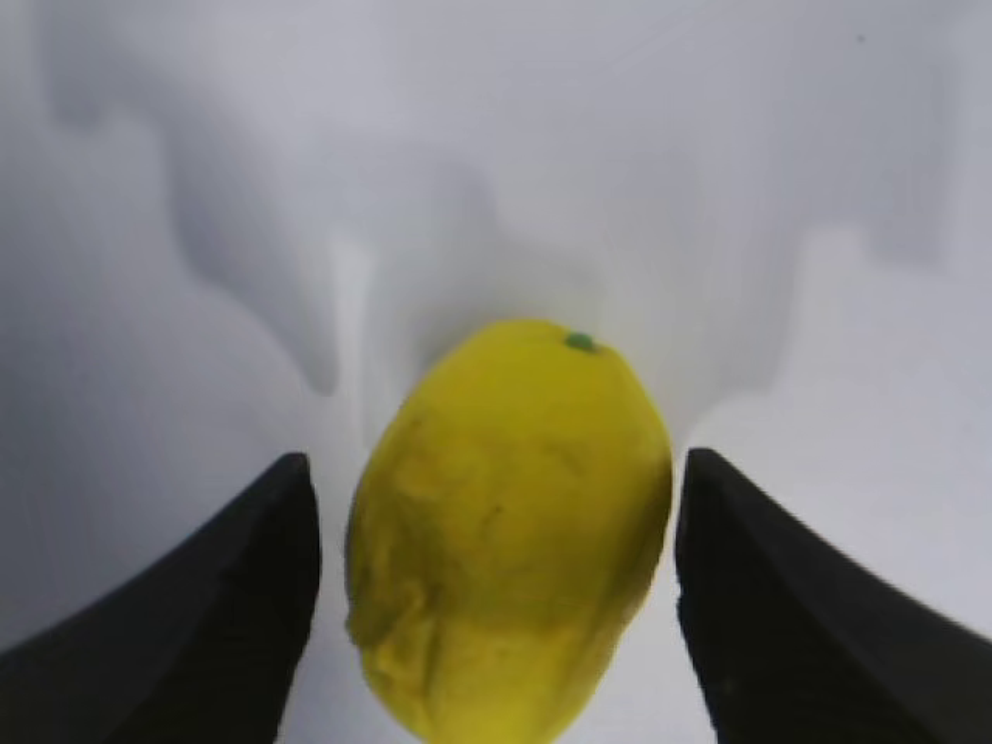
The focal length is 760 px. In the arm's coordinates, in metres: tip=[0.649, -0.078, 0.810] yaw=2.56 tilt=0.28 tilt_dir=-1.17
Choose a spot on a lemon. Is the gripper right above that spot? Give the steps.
Lemon: at (512, 527)
Spot straight below the gripper: (492, 502)
Offset right in the picture ≈ 0.008 m
Offset up in the picture ≈ 0.009 m, after correcting for the viewing angle (in raw pixels, the point is below the landing spot)
Picture right, in the arm's axes = (cos(yaw), sin(yaw)) = (cos(2.56), sin(2.56)) = (-0.836, 0.549)
Picture up, in the arm's axes = (-sin(yaw), cos(yaw)) = (-0.549, -0.836)
Move = offset right · picture right + offset up · picture up = 0.008 · (-0.836, 0.549) + 0.009 · (-0.549, -0.836) = (-0.012, -0.003) m
Target = tip + move = (0.649, -0.078) + (-0.012, -0.003) = (0.637, -0.081) m
Length of the move = √((-0.012)² + (-0.003)²) = 0.012 m
Lined up (within 0.02 m)? 0.012 < 0.02, so yes
